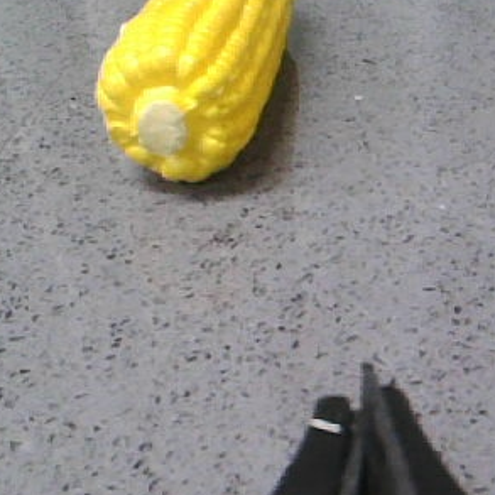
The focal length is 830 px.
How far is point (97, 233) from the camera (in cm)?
24.5
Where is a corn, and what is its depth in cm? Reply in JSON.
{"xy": [188, 71], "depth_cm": 23.6}
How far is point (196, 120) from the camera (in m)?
0.24
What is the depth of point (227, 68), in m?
0.24
